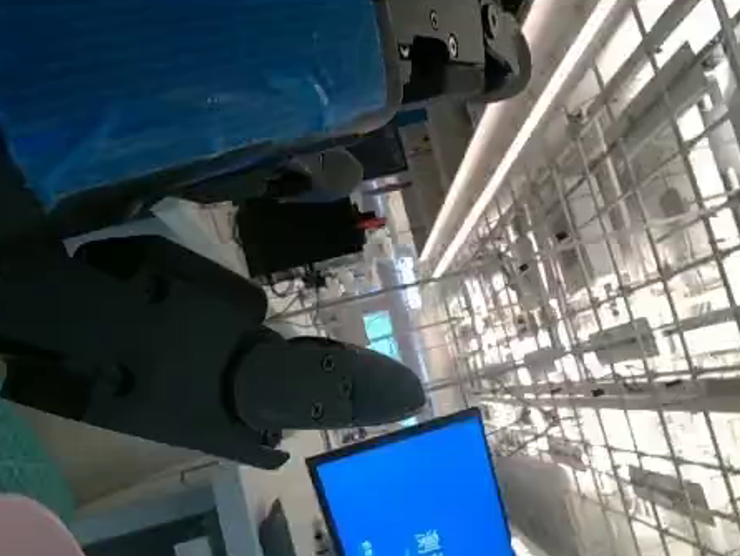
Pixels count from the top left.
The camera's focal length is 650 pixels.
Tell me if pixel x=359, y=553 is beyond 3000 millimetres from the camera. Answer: no
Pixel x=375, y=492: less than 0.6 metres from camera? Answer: no
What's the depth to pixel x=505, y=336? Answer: 586.2 centimetres
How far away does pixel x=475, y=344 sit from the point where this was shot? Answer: 586.5 centimetres
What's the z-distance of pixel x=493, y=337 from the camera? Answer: 588.5 centimetres
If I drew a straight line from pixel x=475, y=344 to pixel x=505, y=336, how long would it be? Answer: 28.3 centimetres
